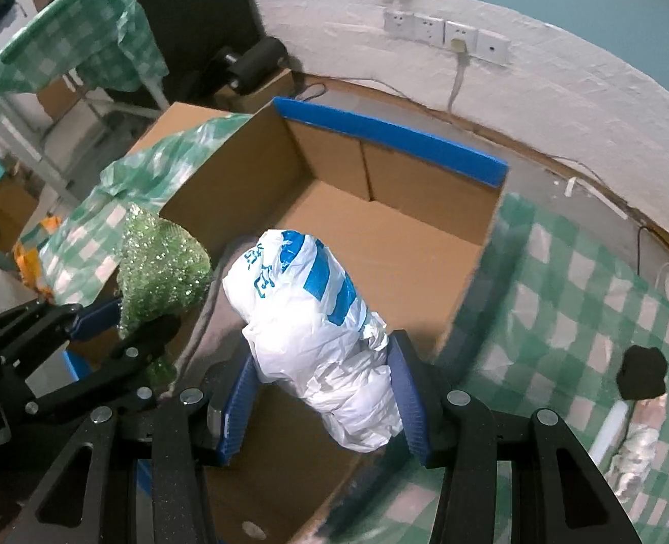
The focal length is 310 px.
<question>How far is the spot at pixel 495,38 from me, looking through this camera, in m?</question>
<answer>The spot at pixel 495,38 sits 0.51m from the camera.</answer>
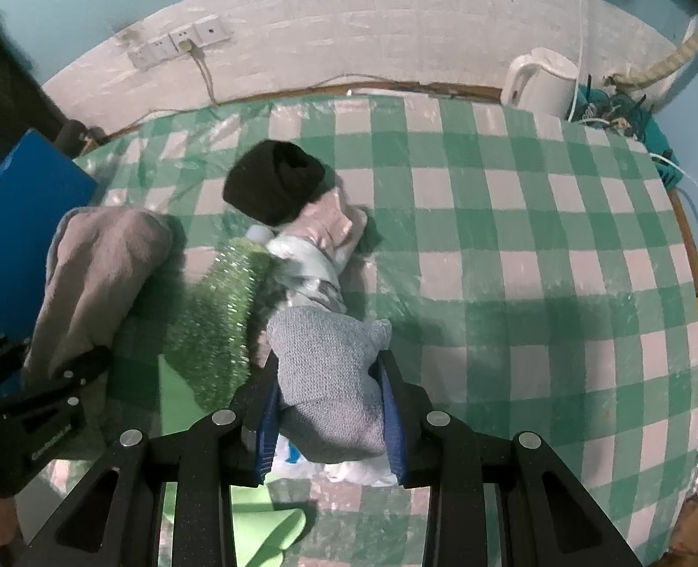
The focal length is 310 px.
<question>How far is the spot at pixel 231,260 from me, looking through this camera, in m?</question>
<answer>The spot at pixel 231,260 sits 0.18m from the camera.</answer>
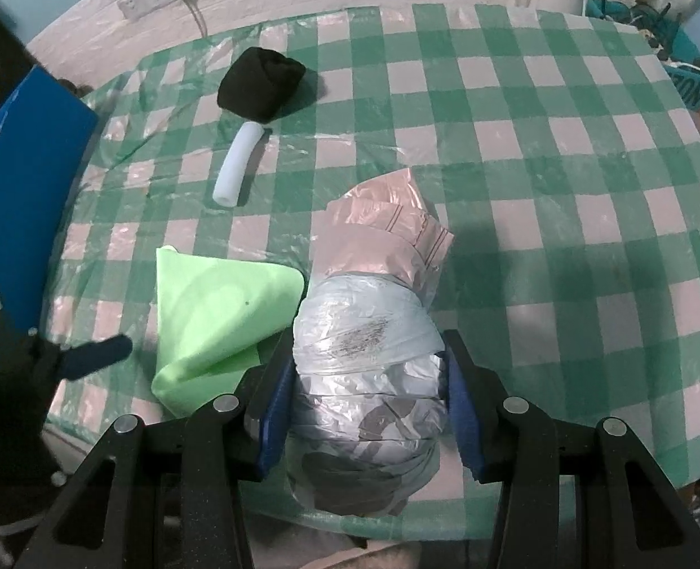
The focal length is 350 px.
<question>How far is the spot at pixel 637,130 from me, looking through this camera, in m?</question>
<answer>The spot at pixel 637,130 sits 0.18m from the camera.</answer>
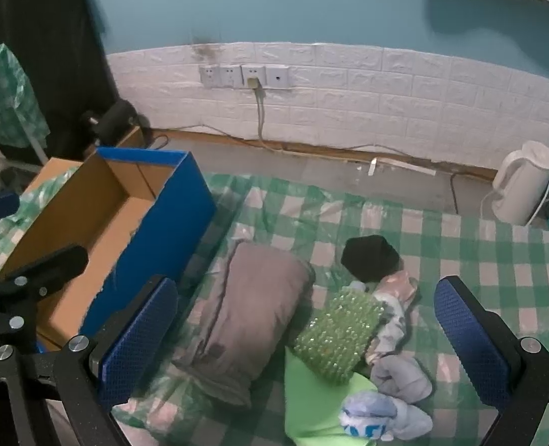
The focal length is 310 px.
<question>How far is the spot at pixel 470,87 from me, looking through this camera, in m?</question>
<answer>The spot at pixel 470,87 sits 0.68m from the camera.</answer>
